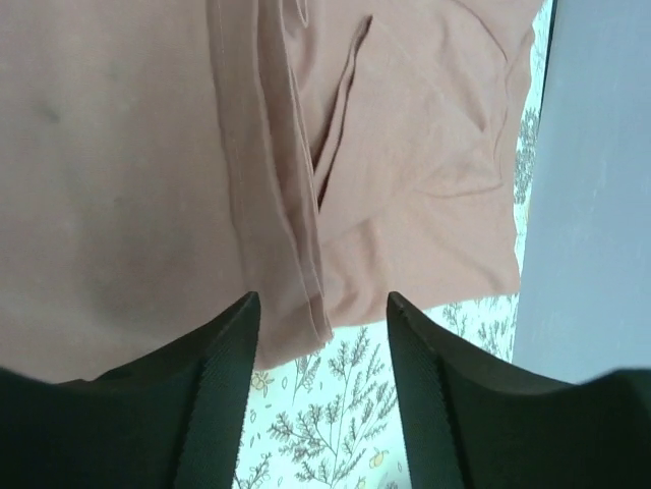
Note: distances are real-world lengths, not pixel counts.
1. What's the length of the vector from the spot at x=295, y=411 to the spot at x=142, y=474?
approx. 17 centimeters
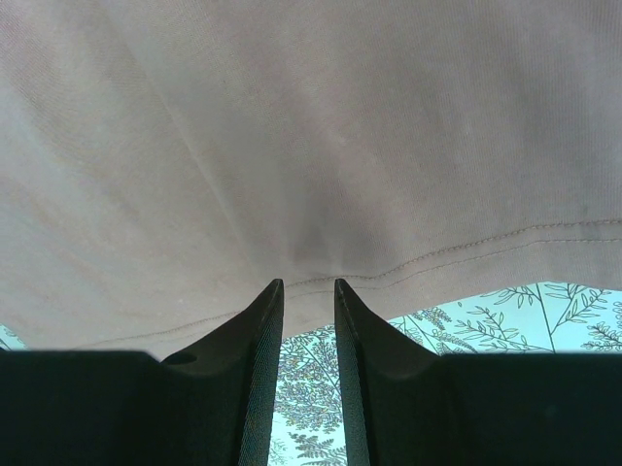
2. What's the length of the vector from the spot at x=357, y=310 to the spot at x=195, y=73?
approx. 10 centimeters
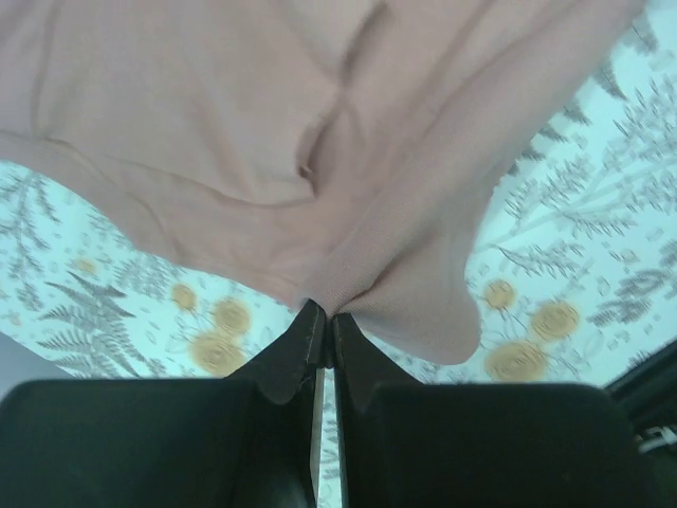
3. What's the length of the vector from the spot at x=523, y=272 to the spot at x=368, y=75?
approx. 15 centimeters
